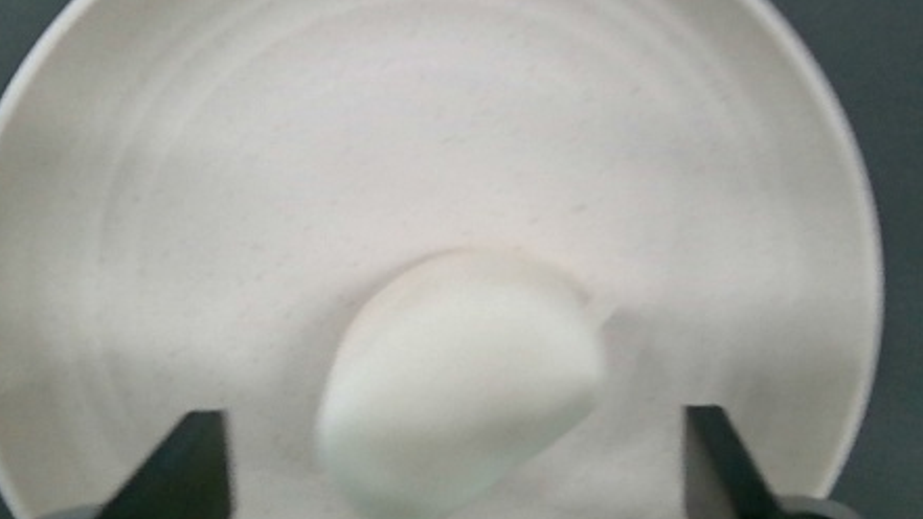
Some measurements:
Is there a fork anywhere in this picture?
No, there is no fork to be seen.
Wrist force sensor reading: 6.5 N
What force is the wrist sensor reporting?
The wrist sensor is reporting 6.5 N.
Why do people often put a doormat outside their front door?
It lets people wipe dirt and moisture off their shoes before going inside.
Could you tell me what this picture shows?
A close view from above shows a pale, rounded item on a light, speckled round dish against a dark surface, with two dark gripper tips at the lower edge.
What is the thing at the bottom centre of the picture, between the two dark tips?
It is a smooth, pale, rounded object that looks a bit like a bun or dumpling.
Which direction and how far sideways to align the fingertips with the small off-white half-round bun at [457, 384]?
The lateral shift required before the jaws line up with the small off-white half-round bun at [457, 384] is 2 millimetres to the left.
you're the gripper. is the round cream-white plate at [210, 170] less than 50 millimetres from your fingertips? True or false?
false
